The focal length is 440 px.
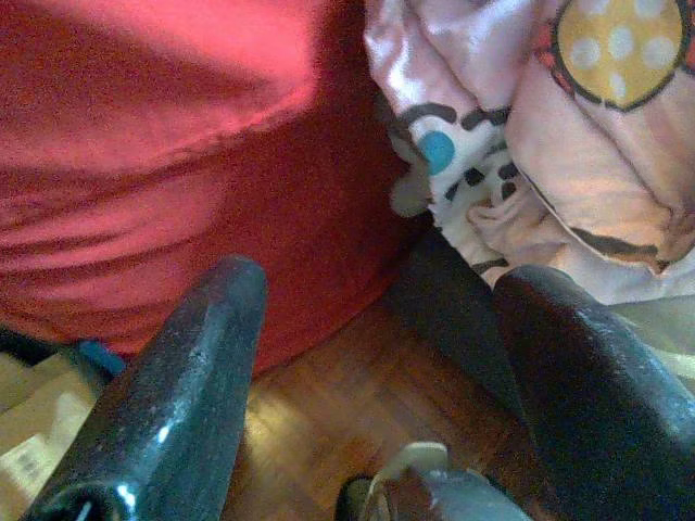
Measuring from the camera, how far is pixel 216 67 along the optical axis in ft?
0.623

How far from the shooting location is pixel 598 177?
229mm

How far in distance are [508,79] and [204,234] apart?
8.62 inches

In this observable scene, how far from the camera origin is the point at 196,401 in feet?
0.197

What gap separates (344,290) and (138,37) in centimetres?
42.4

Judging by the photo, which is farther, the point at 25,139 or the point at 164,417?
the point at 25,139

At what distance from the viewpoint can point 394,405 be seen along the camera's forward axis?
614 mm

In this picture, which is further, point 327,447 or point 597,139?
point 327,447

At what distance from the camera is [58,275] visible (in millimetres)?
250

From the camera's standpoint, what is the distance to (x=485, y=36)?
24.7cm

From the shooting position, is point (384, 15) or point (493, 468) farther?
point (493, 468)

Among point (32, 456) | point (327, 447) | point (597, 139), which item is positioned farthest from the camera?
point (327, 447)

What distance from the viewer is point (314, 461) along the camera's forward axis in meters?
0.583

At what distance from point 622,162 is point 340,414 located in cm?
49.0

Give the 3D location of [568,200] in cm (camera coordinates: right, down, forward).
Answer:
(12.2, -3.2, 23.8)

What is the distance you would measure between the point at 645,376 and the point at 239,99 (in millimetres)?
209

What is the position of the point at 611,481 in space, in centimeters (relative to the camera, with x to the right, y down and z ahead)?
(3.8, 3.2, 6.2)

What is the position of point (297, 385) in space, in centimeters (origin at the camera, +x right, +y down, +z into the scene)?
(-7.0, 18.0, 61.5)

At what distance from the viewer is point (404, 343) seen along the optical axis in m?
0.642

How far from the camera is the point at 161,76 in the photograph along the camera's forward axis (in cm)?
17.4

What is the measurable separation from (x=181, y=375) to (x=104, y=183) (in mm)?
181

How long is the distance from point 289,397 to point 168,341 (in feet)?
1.885

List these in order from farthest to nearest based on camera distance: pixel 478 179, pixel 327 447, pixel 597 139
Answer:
pixel 327 447 > pixel 478 179 > pixel 597 139
